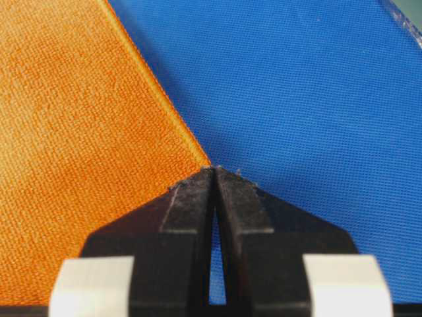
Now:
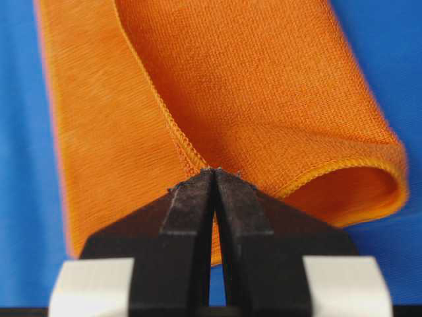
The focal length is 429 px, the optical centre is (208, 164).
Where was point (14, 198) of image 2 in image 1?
out of view
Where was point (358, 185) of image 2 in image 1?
out of view
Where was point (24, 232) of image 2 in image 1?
out of view
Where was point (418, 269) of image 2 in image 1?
out of view
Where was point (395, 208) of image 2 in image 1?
out of view
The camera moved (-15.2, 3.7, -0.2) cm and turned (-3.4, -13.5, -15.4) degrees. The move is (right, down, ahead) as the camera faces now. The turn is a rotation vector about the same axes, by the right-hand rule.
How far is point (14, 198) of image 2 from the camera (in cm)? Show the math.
Same point in image 1: out of view, so can't triangulate
Estimated depth ~ 23.4 cm
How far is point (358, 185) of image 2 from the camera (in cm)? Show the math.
Same point in image 1: out of view, so can't triangulate
Estimated depth ~ 19.4 cm
